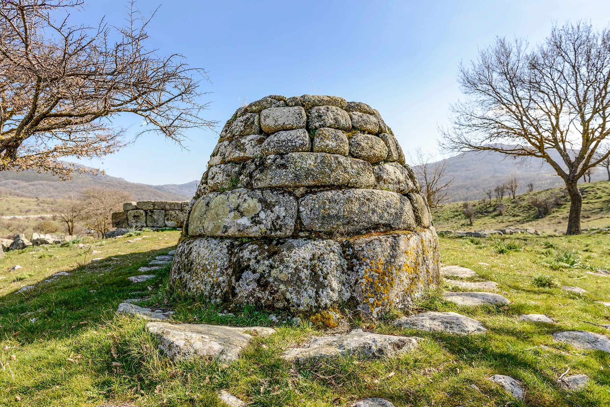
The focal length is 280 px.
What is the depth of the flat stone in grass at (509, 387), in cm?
237.1
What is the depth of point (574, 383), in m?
2.447
